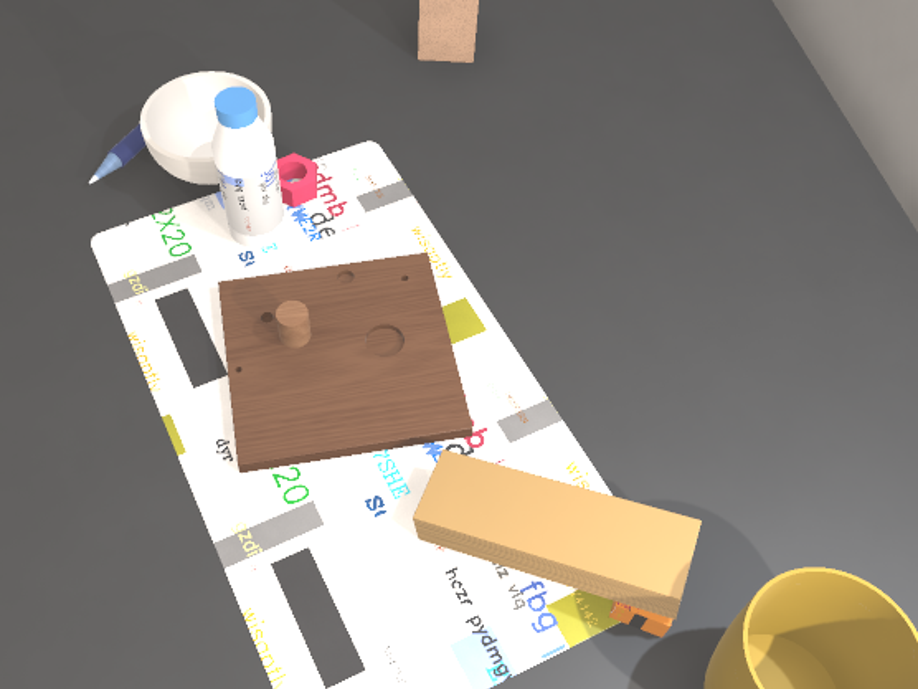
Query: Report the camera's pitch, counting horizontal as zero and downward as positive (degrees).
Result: 55°
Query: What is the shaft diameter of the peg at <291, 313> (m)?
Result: 0.024 m
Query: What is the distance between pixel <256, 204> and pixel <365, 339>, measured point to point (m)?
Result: 0.139 m
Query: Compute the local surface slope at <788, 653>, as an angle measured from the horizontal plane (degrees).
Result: 0°
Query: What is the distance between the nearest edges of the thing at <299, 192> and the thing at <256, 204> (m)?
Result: 0.009 m
